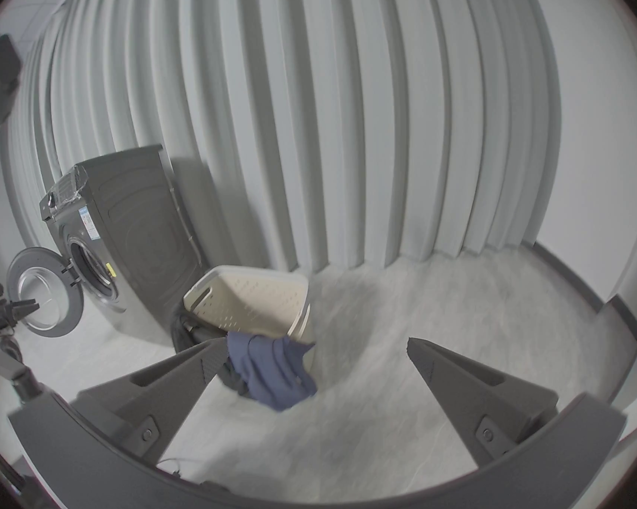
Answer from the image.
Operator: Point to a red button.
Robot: not in the image
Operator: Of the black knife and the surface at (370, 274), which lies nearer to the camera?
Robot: can't see any black knife
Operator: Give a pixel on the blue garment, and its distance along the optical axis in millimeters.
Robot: (271, 367), 373 millimetres
